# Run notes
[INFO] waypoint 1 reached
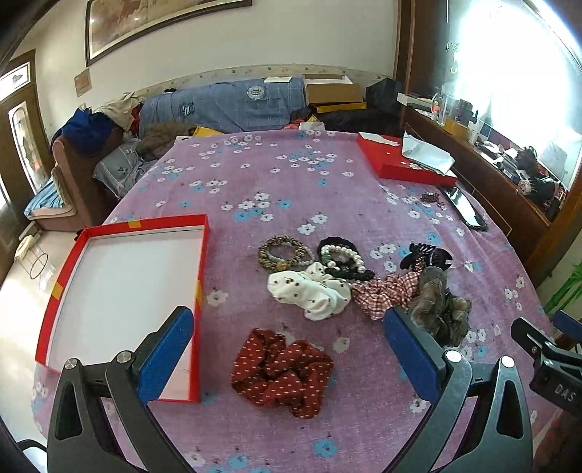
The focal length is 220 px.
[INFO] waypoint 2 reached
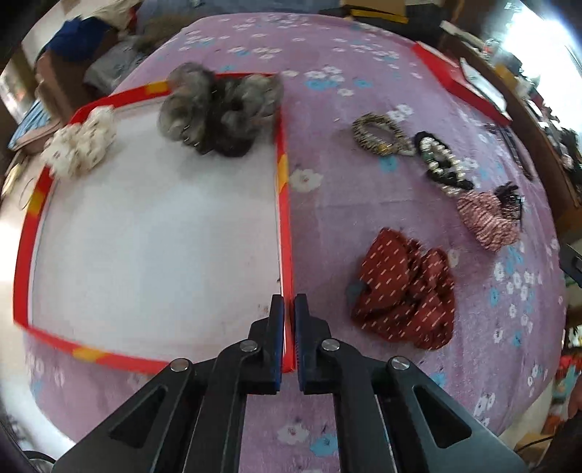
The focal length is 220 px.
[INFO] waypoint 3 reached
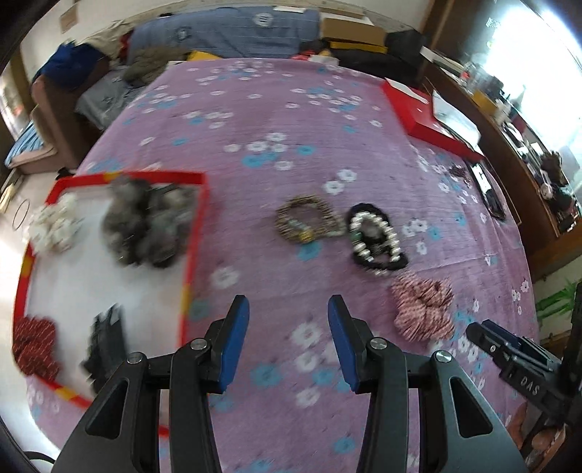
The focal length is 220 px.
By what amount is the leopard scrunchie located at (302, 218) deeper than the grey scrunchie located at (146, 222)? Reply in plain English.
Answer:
Something like 7.6 cm.
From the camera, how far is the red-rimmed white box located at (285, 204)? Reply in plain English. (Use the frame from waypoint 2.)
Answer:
15.6 cm.
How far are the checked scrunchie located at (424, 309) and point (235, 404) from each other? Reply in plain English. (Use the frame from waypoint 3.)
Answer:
Roughly 20.0 cm in a straight line.
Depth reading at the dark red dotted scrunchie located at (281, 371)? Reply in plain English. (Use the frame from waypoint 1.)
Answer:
I'd estimate 17.4 cm.
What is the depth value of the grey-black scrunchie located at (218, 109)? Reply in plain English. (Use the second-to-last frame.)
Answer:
14.0 cm or so.
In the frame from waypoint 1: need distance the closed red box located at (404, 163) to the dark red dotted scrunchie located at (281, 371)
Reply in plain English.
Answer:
Straight line: 51.2 cm.
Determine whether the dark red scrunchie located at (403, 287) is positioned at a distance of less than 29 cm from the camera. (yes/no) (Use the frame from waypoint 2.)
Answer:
Yes.
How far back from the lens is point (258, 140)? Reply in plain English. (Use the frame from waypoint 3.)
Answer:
Approximately 29.9 cm.
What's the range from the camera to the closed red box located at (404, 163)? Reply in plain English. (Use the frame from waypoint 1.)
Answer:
Maybe 46.8 cm.
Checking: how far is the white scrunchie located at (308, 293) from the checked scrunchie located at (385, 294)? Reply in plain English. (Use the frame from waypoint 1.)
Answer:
Around 8.5 cm, point to point.
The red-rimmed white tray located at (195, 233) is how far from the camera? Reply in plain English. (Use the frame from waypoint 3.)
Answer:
Its depth is about 19.9 cm.
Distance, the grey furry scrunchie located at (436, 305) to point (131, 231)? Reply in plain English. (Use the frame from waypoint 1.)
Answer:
I'd say 45.5 cm.
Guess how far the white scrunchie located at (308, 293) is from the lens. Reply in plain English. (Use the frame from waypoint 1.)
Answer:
The depth is 21.1 cm.
